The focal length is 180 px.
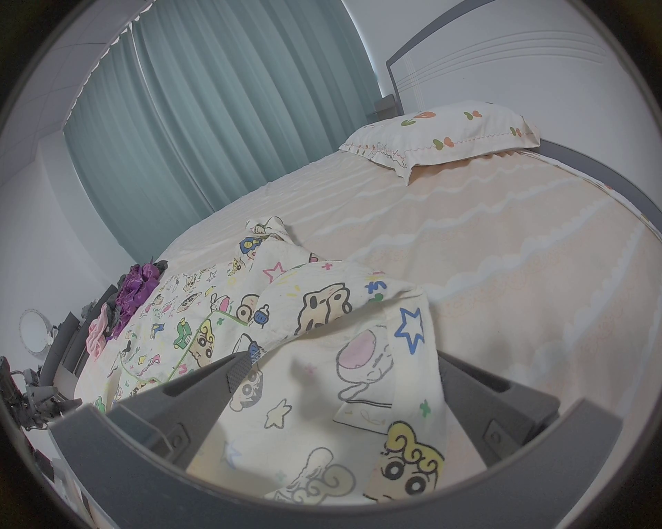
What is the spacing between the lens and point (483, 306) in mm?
94

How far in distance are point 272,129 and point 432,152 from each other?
1.304 m

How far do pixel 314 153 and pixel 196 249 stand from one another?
1.126 metres

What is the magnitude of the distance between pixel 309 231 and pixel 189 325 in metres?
0.217

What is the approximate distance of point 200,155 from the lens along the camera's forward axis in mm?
1101

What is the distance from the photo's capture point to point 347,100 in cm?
103.8

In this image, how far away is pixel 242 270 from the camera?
9.54 inches

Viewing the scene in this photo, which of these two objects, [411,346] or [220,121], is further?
[220,121]

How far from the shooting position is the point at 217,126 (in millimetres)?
993

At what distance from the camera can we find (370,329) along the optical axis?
0.379 ft

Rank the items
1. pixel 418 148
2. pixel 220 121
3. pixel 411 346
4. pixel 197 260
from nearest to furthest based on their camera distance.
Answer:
pixel 411 346
pixel 418 148
pixel 197 260
pixel 220 121

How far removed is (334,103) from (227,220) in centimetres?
119.0

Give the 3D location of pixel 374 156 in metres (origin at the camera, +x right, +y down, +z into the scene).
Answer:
(0.111, -0.277, 0.404)

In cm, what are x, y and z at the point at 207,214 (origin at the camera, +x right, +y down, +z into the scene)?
(-114.7, -46.7, 141.6)

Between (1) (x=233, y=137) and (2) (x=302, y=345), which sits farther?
(1) (x=233, y=137)

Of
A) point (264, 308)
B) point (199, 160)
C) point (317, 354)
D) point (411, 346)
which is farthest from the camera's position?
point (199, 160)

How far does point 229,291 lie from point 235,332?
104 mm

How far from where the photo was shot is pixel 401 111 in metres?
0.801

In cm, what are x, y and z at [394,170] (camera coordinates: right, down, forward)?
(13.7, -20.1, 34.2)

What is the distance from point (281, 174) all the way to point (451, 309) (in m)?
1.487

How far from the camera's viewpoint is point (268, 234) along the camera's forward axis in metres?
0.245

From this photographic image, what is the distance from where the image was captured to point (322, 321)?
0.347 feet

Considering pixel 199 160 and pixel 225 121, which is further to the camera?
pixel 199 160
